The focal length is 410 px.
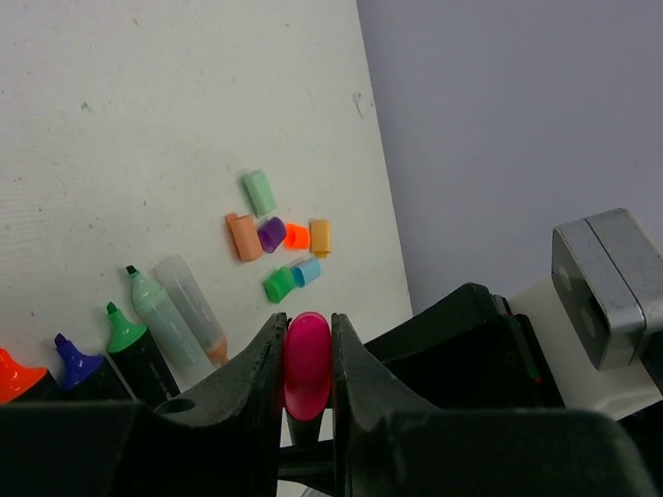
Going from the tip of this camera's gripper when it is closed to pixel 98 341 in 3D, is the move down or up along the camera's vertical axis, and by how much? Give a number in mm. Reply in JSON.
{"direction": "down", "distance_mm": 30}

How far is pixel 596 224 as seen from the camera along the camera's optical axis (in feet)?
0.433

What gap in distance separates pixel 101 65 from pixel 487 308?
0.284 m

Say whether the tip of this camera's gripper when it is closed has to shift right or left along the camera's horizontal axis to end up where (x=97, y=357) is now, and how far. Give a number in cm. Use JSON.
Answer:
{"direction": "left", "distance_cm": 13.1}

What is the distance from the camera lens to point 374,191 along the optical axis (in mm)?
702

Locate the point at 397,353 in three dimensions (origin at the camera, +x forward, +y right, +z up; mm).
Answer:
(182, 27, -46)

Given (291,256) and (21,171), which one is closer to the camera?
(21,171)

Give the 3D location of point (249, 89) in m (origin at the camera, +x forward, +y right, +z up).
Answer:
(0.412, -0.091, 0.166)

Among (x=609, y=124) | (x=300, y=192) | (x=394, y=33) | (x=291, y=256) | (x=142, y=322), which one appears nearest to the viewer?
(x=142, y=322)

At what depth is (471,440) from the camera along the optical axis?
3.2 centimetres

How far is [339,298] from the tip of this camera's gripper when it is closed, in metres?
0.392

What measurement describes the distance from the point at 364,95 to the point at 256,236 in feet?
1.493

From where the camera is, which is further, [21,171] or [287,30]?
[287,30]

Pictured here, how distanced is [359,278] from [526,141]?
1.305 ft

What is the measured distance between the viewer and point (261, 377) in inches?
3.45

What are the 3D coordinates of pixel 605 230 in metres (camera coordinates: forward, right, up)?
(0.130, 0.087, 0.007)

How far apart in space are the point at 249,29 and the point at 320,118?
15.4cm

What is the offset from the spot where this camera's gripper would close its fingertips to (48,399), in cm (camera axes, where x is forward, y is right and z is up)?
(5.5, -13.9, -5.1)

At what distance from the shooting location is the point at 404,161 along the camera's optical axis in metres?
0.810

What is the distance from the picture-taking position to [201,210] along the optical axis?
1.092ft

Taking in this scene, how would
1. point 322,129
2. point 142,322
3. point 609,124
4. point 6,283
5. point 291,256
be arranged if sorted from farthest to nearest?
1. point 609,124
2. point 322,129
3. point 291,256
4. point 142,322
5. point 6,283

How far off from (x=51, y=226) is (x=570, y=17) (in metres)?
0.780

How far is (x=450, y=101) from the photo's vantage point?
0.753 metres

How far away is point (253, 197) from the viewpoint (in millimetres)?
383

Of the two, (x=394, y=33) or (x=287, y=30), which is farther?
(x=394, y=33)

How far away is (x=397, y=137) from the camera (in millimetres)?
807

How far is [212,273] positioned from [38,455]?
12.46 inches
